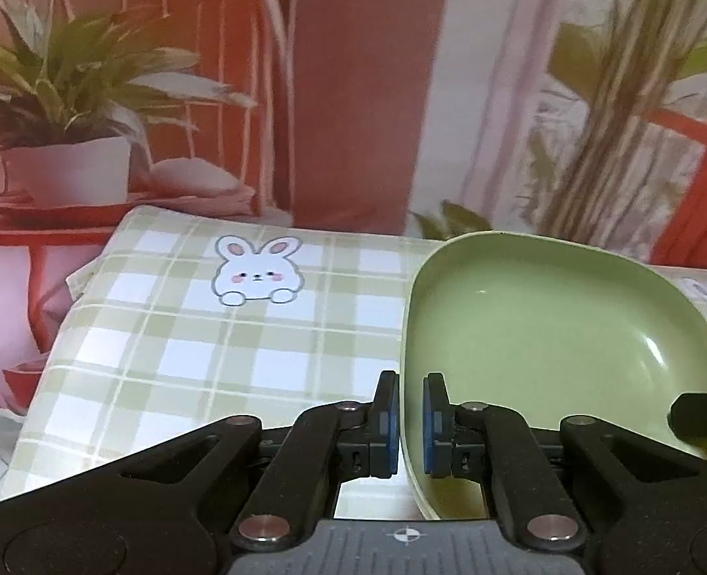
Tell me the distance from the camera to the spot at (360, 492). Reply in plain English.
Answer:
The distance from the camera to the spot at (360, 492) is 268 mm.
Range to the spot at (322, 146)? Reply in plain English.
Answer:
The spot at (322, 146) lies at roughly 434 mm from the camera.
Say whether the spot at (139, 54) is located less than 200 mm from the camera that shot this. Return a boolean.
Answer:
False
